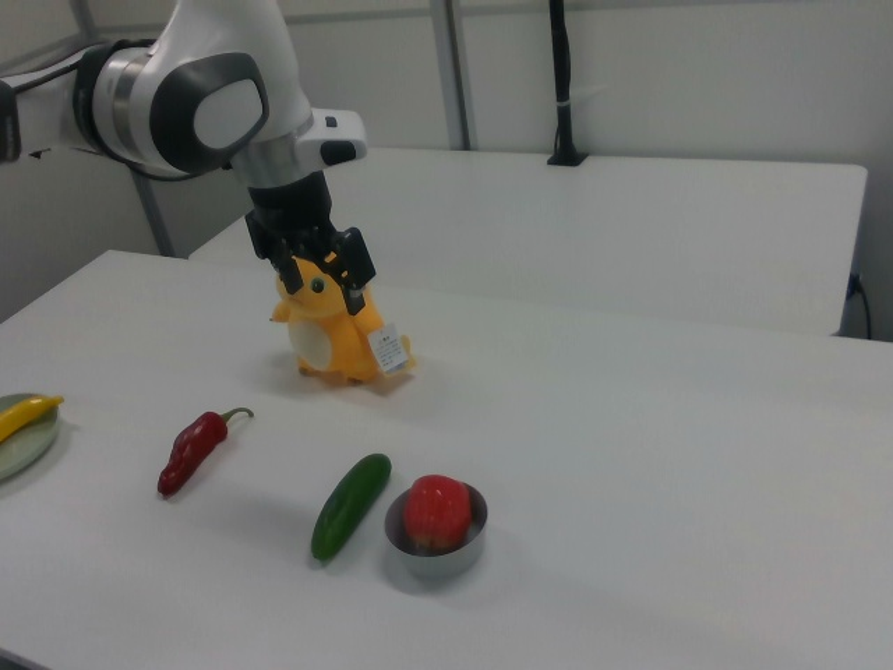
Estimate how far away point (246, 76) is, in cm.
69.5
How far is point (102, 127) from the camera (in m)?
0.698
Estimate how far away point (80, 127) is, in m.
0.716
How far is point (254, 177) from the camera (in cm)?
79.0
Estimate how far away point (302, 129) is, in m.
0.778
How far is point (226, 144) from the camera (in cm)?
69.6
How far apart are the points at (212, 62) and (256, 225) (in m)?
0.240
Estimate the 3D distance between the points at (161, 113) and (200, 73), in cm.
4.6
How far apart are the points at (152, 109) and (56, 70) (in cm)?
11.9
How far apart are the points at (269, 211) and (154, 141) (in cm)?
16.6
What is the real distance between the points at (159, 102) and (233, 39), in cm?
8.8
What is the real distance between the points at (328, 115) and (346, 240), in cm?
12.1
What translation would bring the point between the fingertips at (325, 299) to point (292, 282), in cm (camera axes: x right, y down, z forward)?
-3.9, -1.9, 1.2
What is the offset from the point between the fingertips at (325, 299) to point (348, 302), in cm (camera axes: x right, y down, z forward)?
3.0, 0.5, -4.4
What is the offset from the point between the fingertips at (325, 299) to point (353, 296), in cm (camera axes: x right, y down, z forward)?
3.6, -0.1, -4.9
